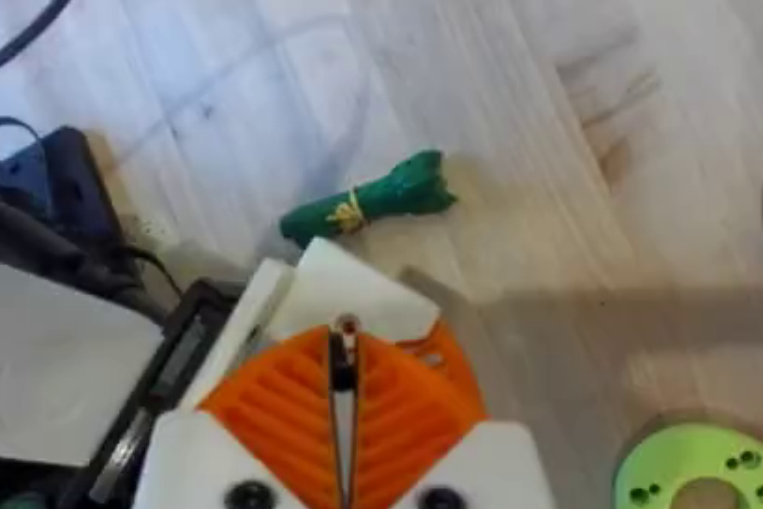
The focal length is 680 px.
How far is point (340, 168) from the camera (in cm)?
41.8
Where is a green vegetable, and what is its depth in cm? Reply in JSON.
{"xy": [366, 198], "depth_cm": 39.2}
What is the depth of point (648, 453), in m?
0.361
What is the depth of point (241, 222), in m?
0.436
